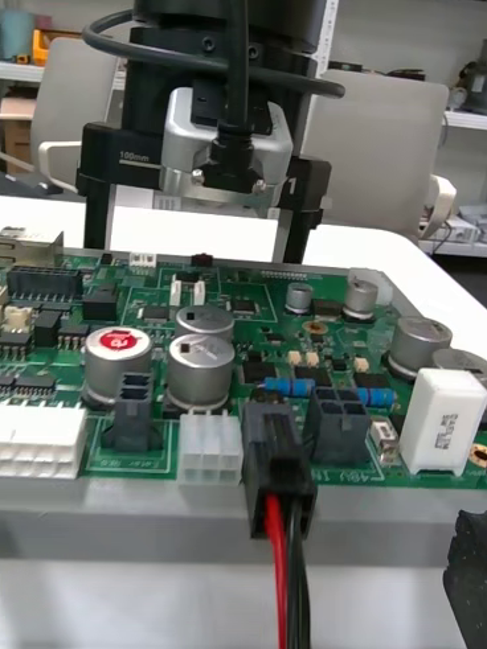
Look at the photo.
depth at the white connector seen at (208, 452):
0.12 m
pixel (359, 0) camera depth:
2.67 m
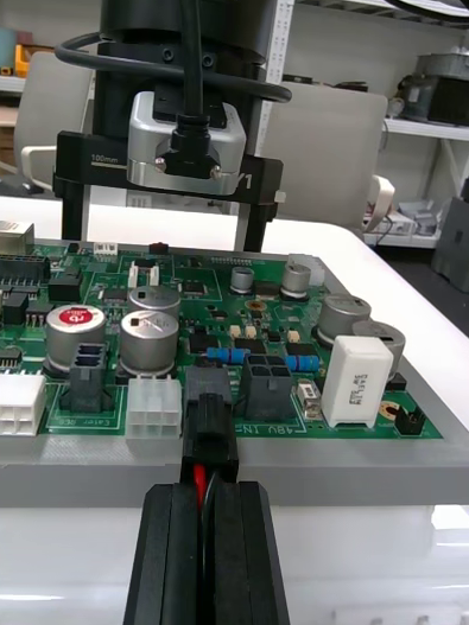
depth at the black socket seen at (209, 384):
0.13 m
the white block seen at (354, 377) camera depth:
0.13 m
